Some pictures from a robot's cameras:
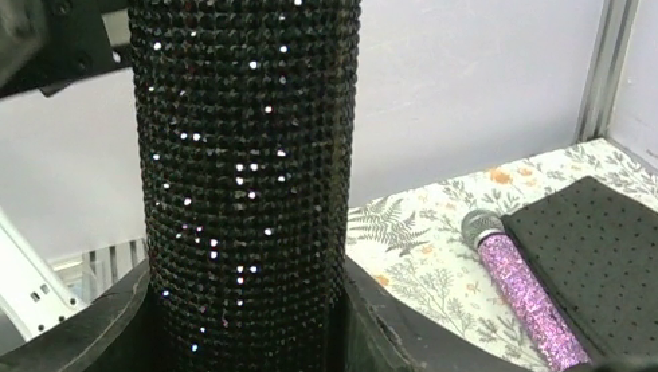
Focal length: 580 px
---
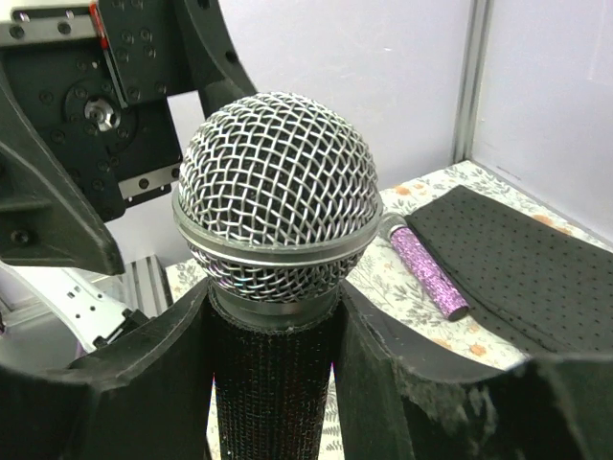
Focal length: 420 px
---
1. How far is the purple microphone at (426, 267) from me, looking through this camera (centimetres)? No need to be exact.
About 67 cm.
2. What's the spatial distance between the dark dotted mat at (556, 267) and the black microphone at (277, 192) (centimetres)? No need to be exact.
About 71 cm.
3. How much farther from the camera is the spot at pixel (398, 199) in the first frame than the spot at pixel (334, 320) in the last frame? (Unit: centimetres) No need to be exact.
75 cm.
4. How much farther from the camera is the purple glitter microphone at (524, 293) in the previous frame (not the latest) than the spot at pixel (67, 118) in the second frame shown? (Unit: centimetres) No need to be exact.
48 cm.
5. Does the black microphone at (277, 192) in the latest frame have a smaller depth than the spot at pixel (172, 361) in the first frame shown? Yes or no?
Yes.
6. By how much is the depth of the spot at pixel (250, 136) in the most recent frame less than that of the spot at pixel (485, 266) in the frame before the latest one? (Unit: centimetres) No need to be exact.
66 cm.
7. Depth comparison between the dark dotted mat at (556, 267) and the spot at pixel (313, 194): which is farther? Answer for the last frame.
The dark dotted mat at (556, 267).
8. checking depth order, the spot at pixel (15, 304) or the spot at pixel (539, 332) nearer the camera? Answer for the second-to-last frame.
The spot at pixel (15, 304).
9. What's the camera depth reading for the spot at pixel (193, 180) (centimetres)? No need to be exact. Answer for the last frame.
About 9 cm.
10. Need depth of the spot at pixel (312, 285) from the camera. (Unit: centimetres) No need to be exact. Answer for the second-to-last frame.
About 10 cm.
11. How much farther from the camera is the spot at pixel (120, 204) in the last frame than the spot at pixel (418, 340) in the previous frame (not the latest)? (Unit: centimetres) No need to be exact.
11 cm.
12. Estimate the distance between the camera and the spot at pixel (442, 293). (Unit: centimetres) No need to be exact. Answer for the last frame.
About 63 cm.
